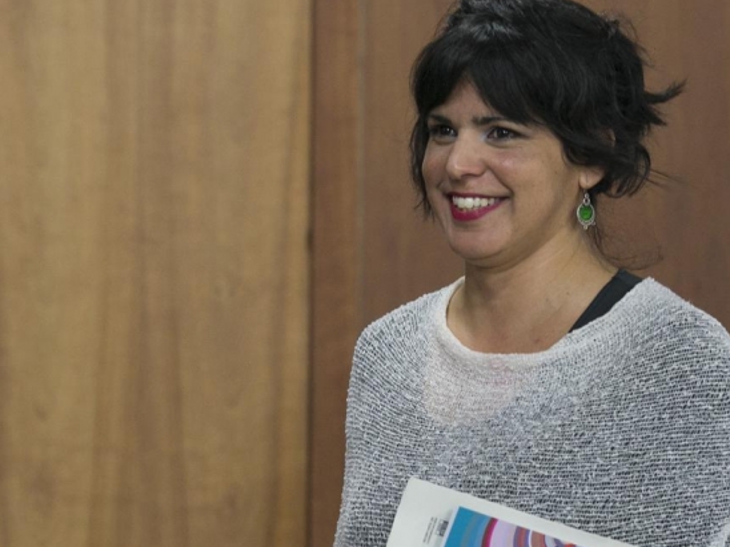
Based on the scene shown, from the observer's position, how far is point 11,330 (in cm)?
513

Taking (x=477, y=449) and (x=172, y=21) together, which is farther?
(x=172, y=21)

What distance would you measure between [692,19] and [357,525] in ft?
8.16

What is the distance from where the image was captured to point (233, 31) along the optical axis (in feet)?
17.6

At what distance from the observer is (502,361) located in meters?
3.80

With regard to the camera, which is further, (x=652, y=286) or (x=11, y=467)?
(x=11, y=467)

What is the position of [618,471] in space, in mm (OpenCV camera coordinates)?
(327, 255, 3505)

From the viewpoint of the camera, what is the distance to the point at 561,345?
3.71m

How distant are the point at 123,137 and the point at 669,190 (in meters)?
1.46

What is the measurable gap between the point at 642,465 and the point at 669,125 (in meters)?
2.70

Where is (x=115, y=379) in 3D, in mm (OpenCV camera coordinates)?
(-486, 207, 5277)

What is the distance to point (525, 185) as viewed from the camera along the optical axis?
147 inches

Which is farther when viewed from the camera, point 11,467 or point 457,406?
point 11,467

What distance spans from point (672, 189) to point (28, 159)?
166cm

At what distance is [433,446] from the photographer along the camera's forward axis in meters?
3.84

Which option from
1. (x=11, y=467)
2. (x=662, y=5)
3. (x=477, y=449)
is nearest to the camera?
(x=477, y=449)

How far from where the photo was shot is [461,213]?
3780 mm

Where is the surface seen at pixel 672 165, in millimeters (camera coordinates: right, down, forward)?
(691, -243, 6127)

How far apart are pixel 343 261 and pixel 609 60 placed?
1.77 metres

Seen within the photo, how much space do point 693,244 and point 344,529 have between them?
235 centimetres

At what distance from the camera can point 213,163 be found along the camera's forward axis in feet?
17.6

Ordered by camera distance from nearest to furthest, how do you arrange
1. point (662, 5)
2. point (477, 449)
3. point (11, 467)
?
1. point (477, 449)
2. point (11, 467)
3. point (662, 5)

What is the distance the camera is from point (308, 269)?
554 cm
